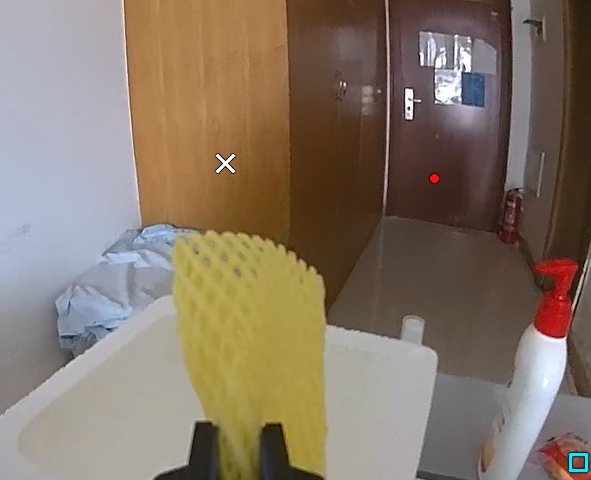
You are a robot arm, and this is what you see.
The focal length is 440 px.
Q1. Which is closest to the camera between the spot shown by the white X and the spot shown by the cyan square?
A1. spot shown by the cyan square

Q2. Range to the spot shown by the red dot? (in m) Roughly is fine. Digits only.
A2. 3.6

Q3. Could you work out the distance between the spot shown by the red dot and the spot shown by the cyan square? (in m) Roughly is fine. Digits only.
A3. 3.5

